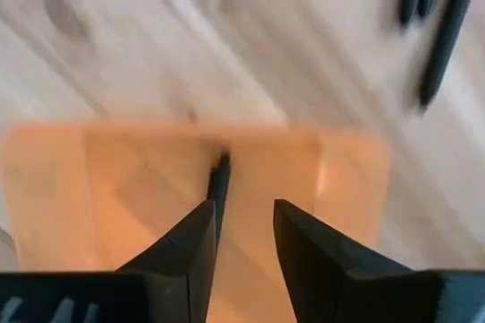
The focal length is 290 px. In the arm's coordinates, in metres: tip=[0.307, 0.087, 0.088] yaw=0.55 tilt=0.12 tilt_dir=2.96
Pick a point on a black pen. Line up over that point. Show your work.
Black pen: at (436, 75)
Going straight down, the gripper lands at: (247, 150)
Error right in the picture ≈ 0.118 m
Error up in the picture ≈ 0.051 m
Picture right, in the arm's axes = (cos(yaw), sin(yaw)) = (cos(0.55), sin(0.55)) = (0.853, 0.523)
Picture up, in the arm's axes = (-sin(yaw), cos(yaw)) = (-0.523, 0.853)
Move = error right · picture right + error up · picture up = 0.118 · (0.853, 0.523) + 0.051 · (-0.523, 0.853) = (0.074, 0.105) m
Goal = tip + move = (0.307, 0.087) + (0.074, 0.105) = (0.381, 0.192) m
Distance to move = √(0.074² + 0.105²) = 0.128 m
Already lined up (within 0.02 m)? 0.128 ≥ 0.02, so no
